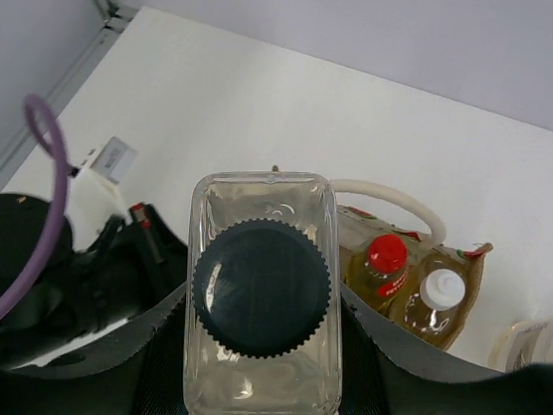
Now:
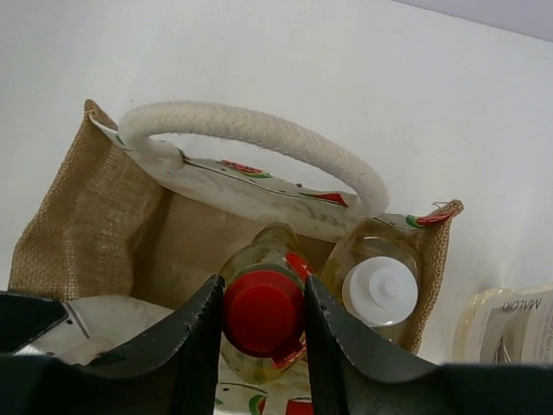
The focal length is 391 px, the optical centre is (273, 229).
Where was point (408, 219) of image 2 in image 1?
[458, 251]
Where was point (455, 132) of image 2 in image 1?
[503, 204]
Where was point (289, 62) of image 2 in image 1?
[382, 141]
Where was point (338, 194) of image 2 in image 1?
[416, 233]
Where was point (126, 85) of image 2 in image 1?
[265, 146]
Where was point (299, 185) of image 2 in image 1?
[393, 225]
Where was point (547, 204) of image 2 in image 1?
out of view
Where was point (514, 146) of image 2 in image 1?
[550, 219]
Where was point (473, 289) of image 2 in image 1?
[508, 321]
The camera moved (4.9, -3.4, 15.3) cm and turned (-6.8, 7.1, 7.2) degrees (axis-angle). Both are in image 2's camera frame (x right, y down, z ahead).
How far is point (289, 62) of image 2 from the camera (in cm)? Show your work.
Match in image 1: (382, 141)
Lens distortion: small
Without the rotation = (382, 141) rotated by (6.8, -7.1, -7.2) degrees = (319, 83)
Parallax in x = 319 - 289 = 30 px
Pixels from centre = 319 - 273 = 46 px
Depth = (focal length · move right - pixels from centre · move ahead) / parallax = (391 · 4.9 - 46 · 15.3) / 30 = (1915.9 - 703.8) / 30 = 1212.1 / 30 = 40.4 cm
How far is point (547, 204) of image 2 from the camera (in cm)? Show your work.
Match in image 1: out of view, so can't triangulate
Estimated depth ≈ 36.9 cm
